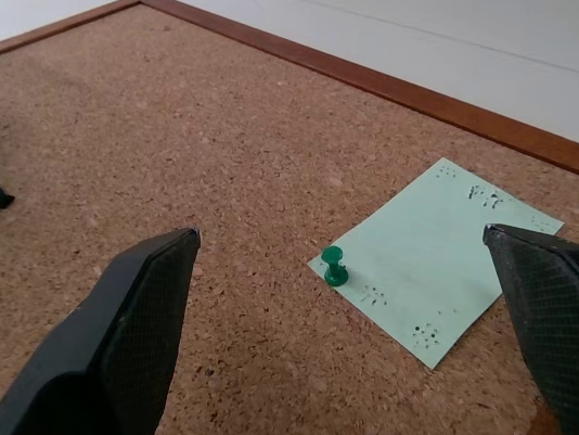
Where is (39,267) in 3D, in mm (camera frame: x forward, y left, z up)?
(151, 88, -18)

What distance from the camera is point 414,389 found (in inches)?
4.35

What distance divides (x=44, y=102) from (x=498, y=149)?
233 millimetres

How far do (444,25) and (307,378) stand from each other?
241 mm

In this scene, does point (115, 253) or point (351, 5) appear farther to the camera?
point (351, 5)

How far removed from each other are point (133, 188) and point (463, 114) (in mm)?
148

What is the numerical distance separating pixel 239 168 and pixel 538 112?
14.1cm

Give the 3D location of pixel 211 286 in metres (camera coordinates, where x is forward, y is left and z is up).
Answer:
(0.139, 0.025, -0.022)

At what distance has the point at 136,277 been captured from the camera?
7.3cm

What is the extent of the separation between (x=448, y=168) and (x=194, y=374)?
4.68 inches

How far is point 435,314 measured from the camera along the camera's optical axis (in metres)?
0.125

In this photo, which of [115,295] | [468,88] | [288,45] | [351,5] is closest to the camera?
[115,295]

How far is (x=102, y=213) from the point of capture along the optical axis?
168mm

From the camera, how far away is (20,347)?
0.129m

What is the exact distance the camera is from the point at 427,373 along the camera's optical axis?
0.371 ft

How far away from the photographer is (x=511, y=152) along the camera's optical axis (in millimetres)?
172

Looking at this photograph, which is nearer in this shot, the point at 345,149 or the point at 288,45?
the point at 345,149

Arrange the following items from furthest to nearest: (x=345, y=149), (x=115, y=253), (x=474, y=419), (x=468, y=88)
(x=468, y=88), (x=345, y=149), (x=115, y=253), (x=474, y=419)

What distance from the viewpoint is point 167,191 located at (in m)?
0.173

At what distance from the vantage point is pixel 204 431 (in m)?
0.108

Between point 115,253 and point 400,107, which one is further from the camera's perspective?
point 400,107

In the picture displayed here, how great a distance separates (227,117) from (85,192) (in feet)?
0.240

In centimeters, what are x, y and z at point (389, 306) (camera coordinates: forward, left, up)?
(12.8, -3.0, -2.7)
